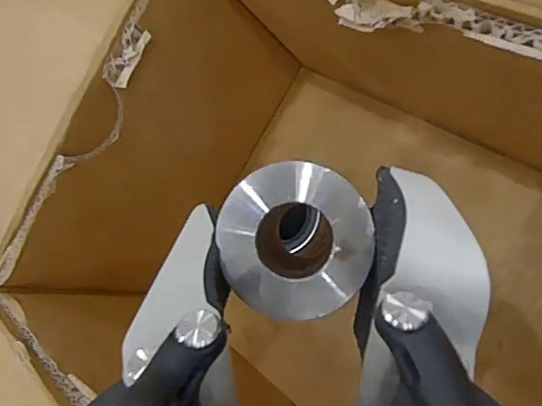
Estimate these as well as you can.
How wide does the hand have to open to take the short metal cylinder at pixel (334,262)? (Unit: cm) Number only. 3.6
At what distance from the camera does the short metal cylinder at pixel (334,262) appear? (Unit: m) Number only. 0.101
